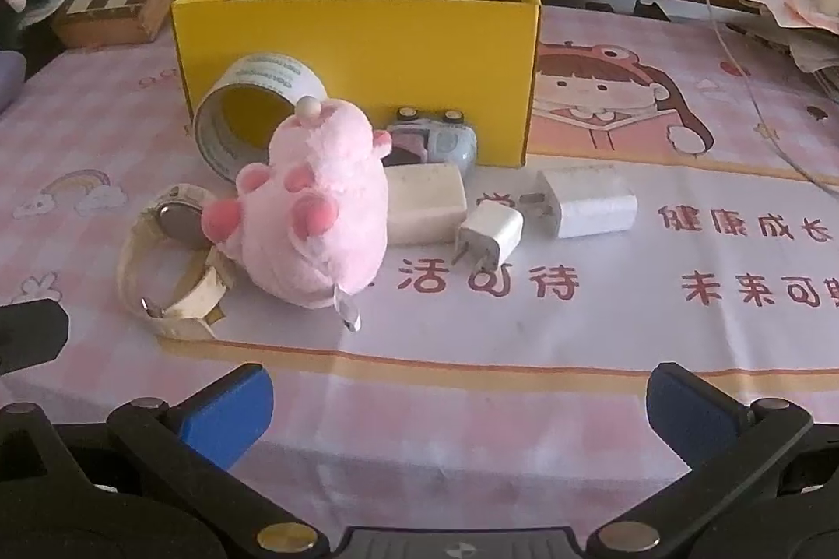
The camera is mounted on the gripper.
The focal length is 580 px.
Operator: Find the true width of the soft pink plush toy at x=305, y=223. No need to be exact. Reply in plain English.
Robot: From the image, the width of the soft pink plush toy at x=305, y=223 is estimated at 0.10 meters.
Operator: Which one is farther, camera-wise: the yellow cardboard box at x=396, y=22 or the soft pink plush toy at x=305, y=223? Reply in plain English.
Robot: Comparing the soft pink plush toy at x=305, y=223 and the yellow cardboard box at x=396, y=22, the more distant object is the yellow cardboard box.
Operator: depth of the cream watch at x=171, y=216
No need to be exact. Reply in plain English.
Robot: The cream watch at x=171, y=216 has a depth from the camera of 0.30 meters.
